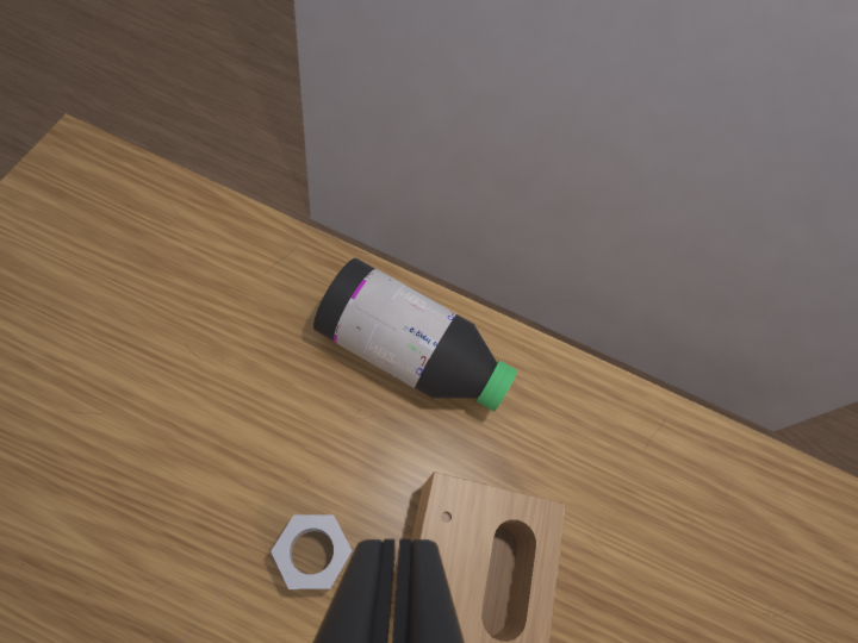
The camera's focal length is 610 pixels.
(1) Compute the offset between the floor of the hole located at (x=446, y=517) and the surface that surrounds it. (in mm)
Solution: ~3 millimeters
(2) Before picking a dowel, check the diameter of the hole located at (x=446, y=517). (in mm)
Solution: ~6 millimeters
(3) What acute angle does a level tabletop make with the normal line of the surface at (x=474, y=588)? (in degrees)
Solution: ~90 deg
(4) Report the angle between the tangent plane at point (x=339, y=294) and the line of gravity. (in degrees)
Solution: ~69 deg
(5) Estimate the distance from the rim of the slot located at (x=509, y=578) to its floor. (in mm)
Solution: ~39 millimeters
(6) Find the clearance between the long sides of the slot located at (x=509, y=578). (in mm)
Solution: ~24 millimeters
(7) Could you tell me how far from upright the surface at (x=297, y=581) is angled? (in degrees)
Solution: ~90 deg
